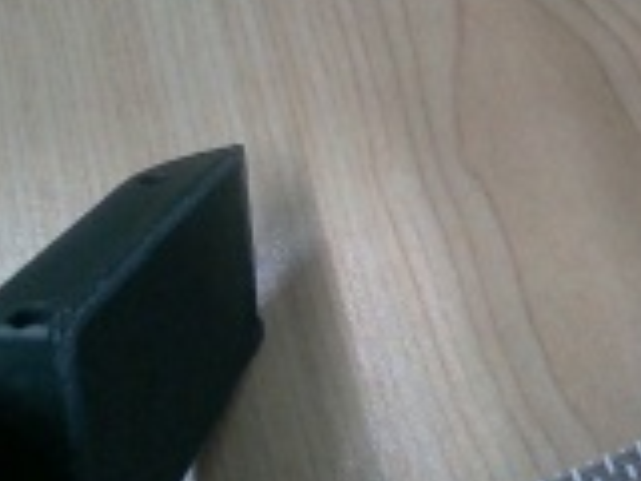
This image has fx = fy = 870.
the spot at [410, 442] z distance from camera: 100mm
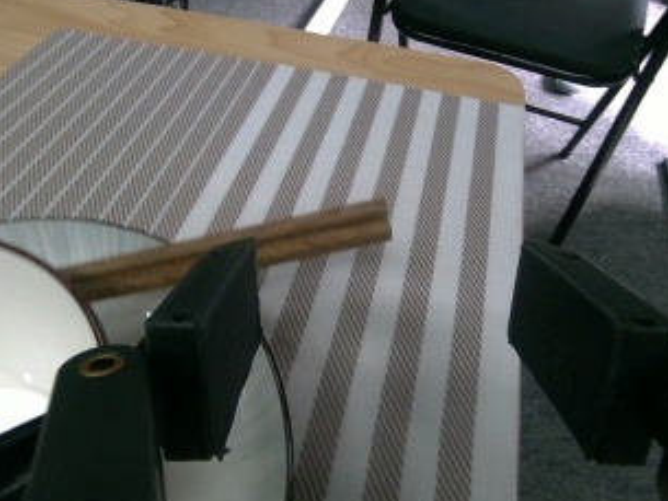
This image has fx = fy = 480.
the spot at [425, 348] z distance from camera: 179mm
